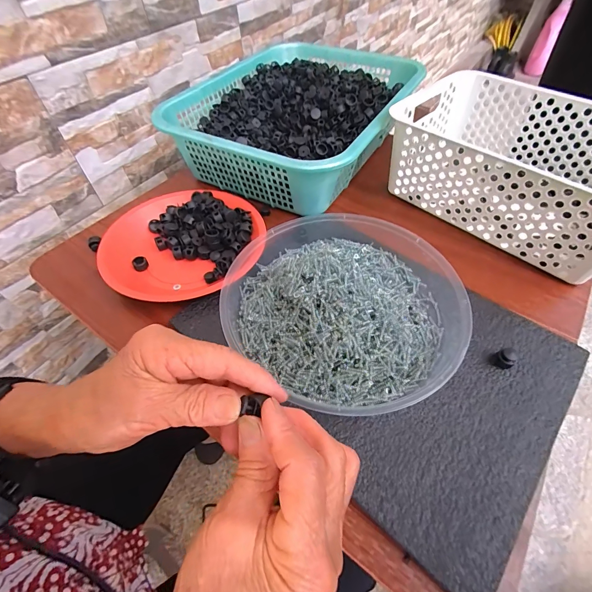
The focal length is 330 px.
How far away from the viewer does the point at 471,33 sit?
1.887m

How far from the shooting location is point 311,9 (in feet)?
2.504

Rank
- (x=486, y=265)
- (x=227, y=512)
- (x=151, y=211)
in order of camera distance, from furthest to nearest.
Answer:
1. (x=151, y=211)
2. (x=486, y=265)
3. (x=227, y=512)

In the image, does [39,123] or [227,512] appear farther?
[39,123]

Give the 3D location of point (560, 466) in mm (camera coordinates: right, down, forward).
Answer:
(584, 376, 722)

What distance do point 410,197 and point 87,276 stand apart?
44.1cm

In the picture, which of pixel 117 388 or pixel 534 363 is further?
pixel 534 363

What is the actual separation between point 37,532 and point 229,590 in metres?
0.222

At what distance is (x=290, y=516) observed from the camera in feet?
0.475

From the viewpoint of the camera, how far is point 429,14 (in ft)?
4.376

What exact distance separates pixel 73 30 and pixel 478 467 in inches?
26.27

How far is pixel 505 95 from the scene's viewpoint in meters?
0.460

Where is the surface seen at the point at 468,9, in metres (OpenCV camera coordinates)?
(0.876, -1.456, 1.660)

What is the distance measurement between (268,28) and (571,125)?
607 mm

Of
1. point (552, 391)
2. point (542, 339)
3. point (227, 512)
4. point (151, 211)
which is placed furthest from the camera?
point (151, 211)

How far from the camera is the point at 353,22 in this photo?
0.925 metres

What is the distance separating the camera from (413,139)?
40.0 cm

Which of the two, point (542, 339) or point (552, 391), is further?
point (542, 339)

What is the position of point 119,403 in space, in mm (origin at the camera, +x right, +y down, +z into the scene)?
(-93, 57, 173)

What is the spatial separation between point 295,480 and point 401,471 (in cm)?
14.2

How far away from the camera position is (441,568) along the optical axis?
0.220 metres

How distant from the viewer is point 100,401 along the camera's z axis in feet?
0.570

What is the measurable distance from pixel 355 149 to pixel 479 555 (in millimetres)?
382
